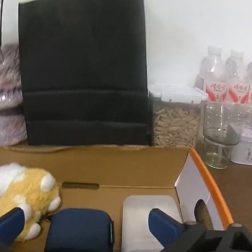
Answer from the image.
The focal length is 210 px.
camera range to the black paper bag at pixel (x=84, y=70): 0.383 metres.
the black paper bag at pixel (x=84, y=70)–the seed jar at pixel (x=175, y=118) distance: 0.196 metres.
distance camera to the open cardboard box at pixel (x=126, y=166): 0.301 metres.
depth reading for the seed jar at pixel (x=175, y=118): 0.403 metres.
